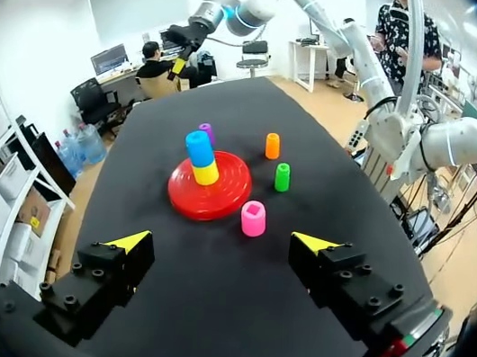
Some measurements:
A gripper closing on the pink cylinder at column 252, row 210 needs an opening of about 3.5 cm.
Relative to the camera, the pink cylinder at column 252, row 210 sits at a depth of 28.7 cm.
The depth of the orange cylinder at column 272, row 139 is 39.9 cm.
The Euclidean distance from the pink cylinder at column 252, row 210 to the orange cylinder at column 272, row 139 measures 18.0 cm.
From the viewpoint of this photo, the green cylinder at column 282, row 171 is 32.7 cm away.
